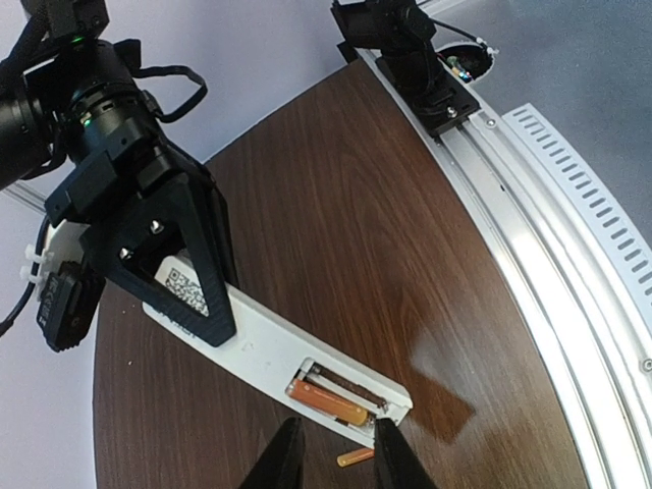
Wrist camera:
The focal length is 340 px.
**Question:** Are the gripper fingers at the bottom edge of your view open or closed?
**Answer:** They are open, with a gap between the fingertips.

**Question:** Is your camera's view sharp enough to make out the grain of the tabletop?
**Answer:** Yes, reasonably sharp

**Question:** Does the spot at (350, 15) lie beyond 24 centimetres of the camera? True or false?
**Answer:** true

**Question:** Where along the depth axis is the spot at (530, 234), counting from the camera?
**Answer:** 26.3 centimetres

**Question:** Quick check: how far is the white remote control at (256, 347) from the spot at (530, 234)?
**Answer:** 24.0 centimetres

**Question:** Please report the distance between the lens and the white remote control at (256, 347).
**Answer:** 15.9 centimetres

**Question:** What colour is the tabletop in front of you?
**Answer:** Dark brown

